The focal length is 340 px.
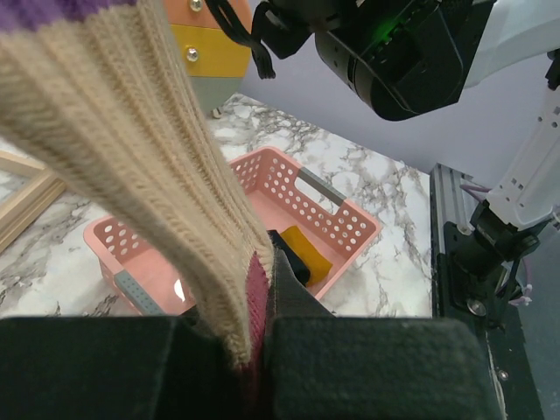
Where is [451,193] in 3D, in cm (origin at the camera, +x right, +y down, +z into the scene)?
(36.7, -4.4, 74.1)

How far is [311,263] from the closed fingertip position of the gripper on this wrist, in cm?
30.5

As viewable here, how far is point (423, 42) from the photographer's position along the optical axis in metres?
0.148

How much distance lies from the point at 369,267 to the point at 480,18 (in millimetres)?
396

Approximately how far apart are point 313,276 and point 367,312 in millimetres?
92

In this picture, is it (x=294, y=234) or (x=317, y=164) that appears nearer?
(x=294, y=234)

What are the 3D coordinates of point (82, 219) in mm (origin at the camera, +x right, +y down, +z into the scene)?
(-255, 6, 433)

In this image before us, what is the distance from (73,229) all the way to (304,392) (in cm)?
46.8

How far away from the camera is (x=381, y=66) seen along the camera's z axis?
151 mm

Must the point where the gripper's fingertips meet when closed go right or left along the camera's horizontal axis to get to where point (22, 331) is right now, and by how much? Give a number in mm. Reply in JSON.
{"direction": "left", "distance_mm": 19}

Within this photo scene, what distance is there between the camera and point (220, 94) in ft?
2.075

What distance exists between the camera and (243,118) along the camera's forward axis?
718 millimetres

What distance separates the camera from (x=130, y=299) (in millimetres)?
300

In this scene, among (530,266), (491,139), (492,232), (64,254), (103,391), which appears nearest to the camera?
(103,391)

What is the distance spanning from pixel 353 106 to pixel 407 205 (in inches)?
10.43

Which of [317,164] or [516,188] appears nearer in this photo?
[516,188]

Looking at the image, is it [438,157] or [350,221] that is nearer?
[350,221]

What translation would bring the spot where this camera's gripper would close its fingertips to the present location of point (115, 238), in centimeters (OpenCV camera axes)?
(-17.2, 0.7, 21.6)

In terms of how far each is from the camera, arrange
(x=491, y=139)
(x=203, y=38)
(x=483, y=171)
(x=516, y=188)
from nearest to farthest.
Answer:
(x=516, y=188) → (x=203, y=38) → (x=491, y=139) → (x=483, y=171)

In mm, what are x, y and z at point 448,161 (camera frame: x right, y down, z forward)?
(387, -123, 796)

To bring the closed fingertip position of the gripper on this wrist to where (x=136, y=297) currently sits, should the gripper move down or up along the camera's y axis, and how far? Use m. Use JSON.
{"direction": "down", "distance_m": 0.053}

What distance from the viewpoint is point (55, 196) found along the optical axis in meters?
0.438

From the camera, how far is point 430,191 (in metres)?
0.748

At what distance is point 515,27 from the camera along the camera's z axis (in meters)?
0.183

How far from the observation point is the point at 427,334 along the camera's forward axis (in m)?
0.033

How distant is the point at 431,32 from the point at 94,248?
1.020 ft

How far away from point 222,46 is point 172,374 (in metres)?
0.614
